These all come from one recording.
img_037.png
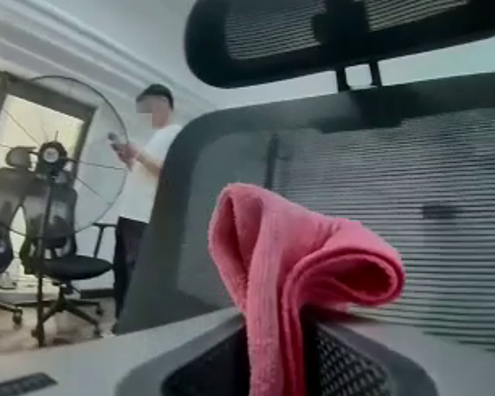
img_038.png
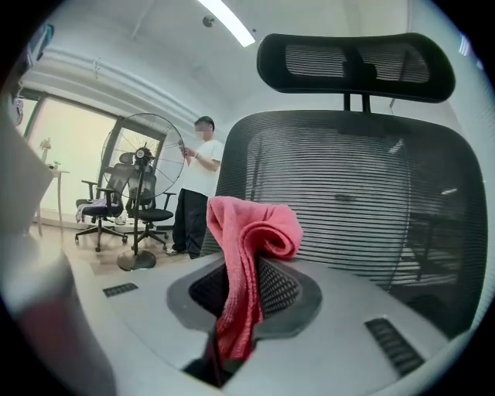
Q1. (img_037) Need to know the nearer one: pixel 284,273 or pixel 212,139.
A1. pixel 284,273

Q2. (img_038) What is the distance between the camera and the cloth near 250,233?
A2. approximately 0.089 m

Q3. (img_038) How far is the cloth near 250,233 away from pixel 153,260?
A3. approximately 1.484 m

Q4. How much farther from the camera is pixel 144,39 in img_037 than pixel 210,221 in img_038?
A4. 2.118 m

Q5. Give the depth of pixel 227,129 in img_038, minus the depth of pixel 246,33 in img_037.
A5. 2.145 m

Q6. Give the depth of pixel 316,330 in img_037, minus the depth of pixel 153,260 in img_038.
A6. -0.857 m

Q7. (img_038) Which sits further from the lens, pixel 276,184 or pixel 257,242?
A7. pixel 276,184

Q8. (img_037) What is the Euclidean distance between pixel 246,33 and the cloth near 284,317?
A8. approximately 0.306 m

